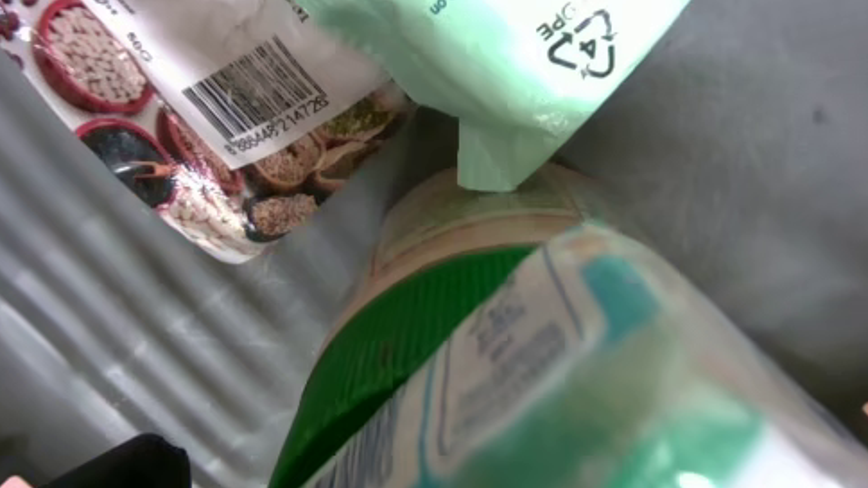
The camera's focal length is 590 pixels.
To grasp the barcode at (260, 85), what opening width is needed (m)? 0.011 m wide.
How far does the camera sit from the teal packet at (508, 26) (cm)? The depth is 7.6 cm.
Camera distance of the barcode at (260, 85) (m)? That's 0.098 m.
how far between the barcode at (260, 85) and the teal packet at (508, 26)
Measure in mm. About 46 mm.
